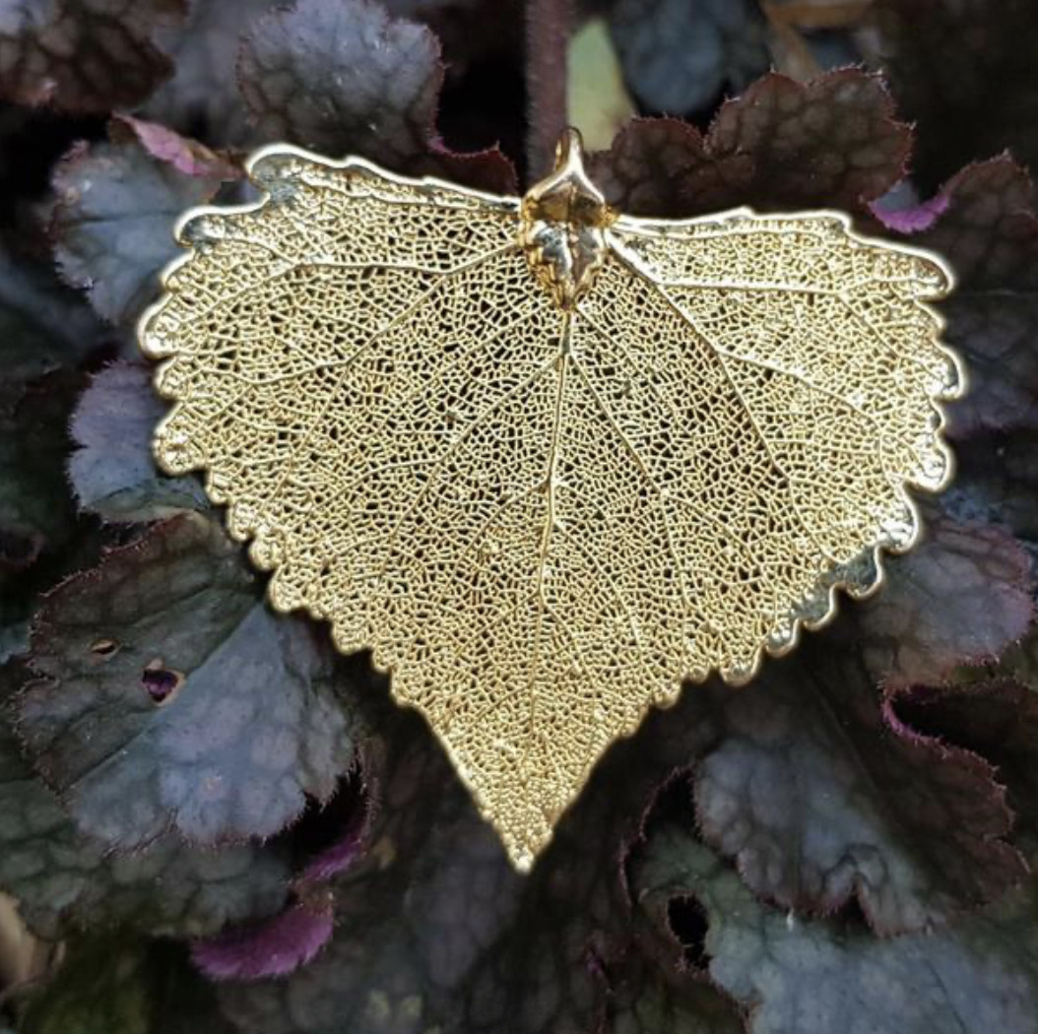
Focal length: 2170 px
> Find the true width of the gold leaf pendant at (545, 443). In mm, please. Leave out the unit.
57
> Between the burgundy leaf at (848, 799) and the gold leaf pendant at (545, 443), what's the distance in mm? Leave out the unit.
38
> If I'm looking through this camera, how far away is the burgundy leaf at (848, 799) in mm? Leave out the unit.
170
